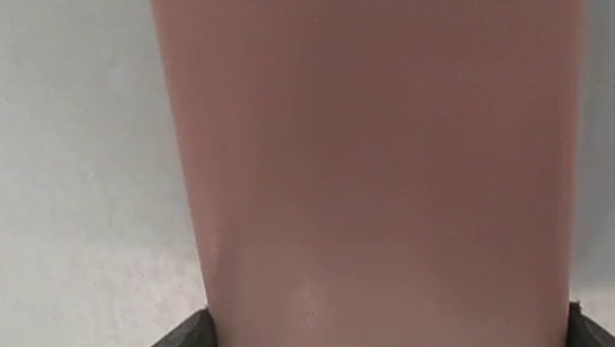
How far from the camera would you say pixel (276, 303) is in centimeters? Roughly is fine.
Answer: 13 centimeters
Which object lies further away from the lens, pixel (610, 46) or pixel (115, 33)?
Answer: pixel (115, 33)
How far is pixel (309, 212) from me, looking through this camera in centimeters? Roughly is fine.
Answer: 12 centimeters
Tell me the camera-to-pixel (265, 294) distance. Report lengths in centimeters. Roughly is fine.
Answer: 13 centimeters
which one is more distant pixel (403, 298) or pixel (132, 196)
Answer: pixel (132, 196)
